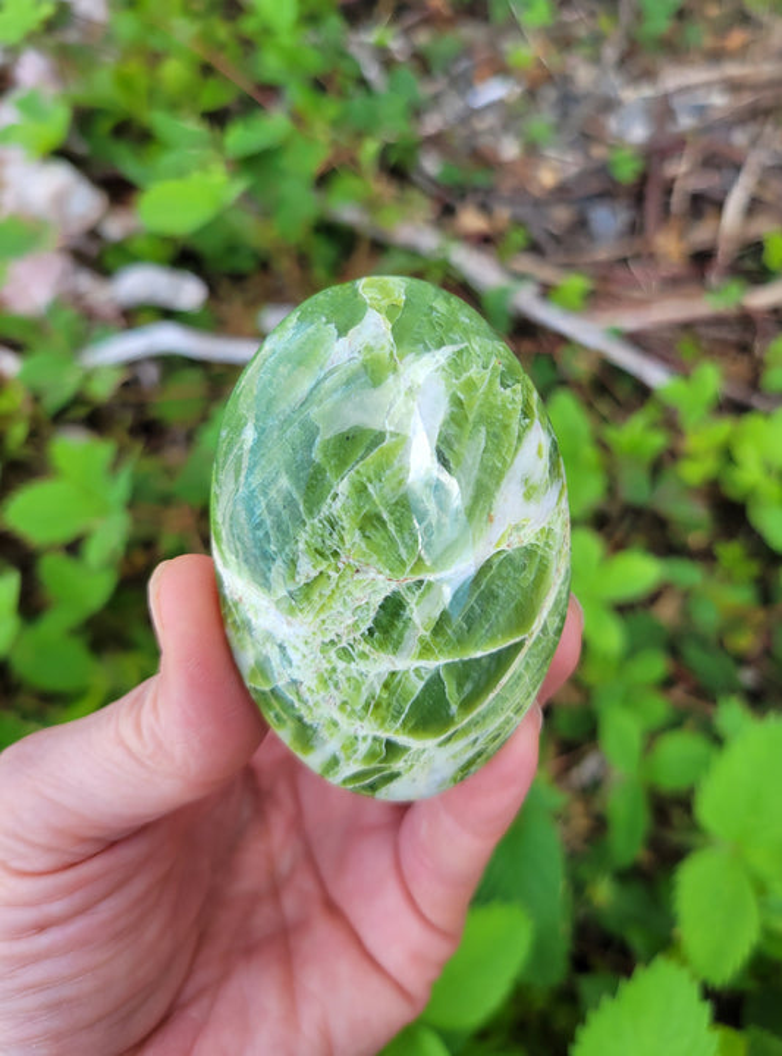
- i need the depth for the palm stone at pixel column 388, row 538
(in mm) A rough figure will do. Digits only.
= 165
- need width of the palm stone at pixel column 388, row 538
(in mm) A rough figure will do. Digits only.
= 47
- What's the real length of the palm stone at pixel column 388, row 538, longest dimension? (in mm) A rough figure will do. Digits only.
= 70
